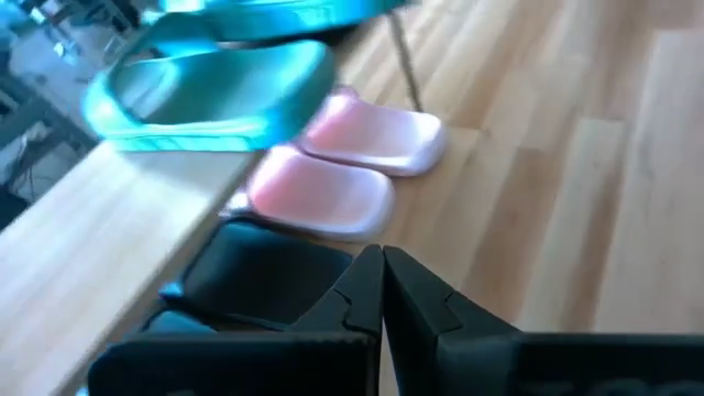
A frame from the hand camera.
1. State the lateral offset of the black slides at <265, 279> with respect to the gripper tips. I need it in inches. A rough figure will do.
4in to the left
